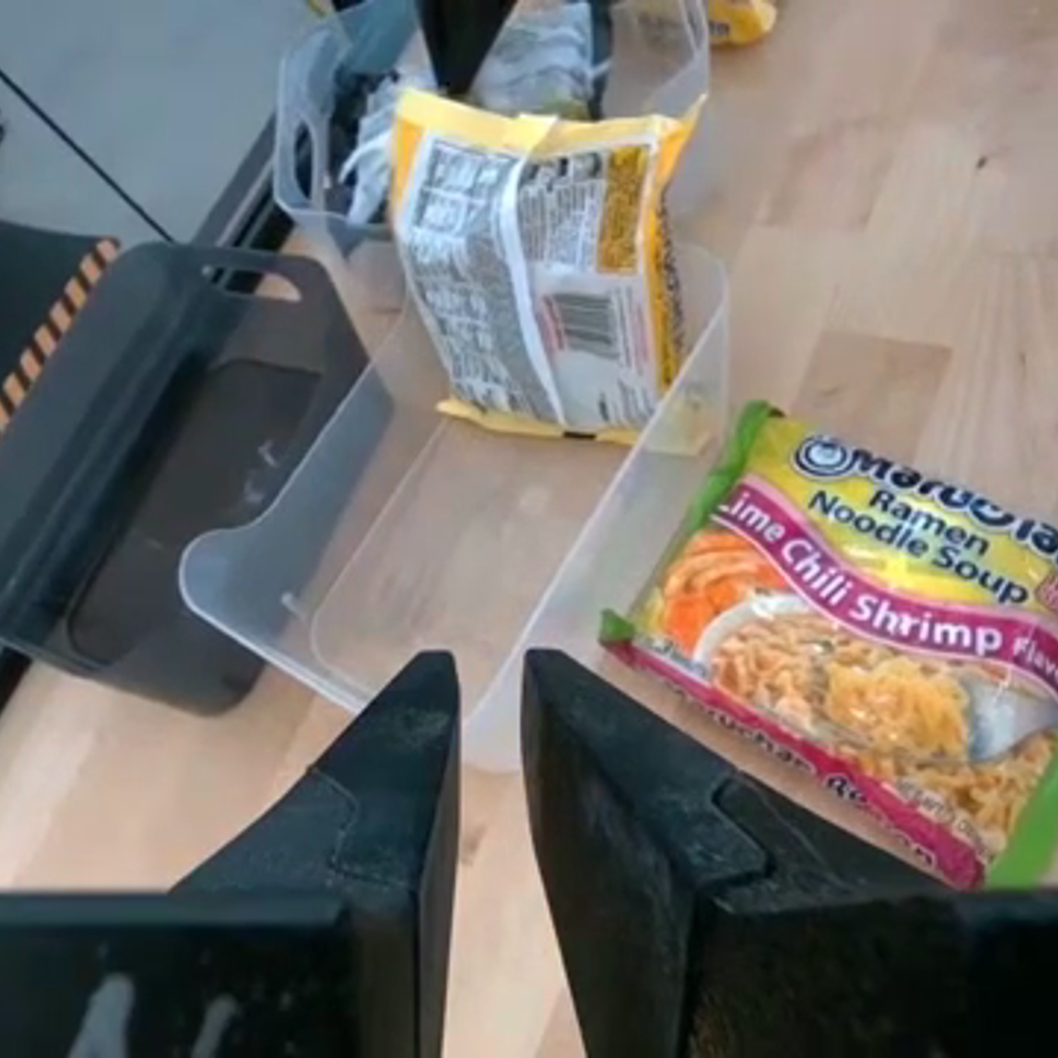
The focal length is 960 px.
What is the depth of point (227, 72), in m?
2.19
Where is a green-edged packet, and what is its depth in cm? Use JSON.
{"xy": [906, 636], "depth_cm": 28.6}
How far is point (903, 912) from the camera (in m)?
0.04
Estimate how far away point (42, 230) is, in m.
2.17
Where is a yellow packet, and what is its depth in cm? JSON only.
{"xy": [536, 251], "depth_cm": 32.0}
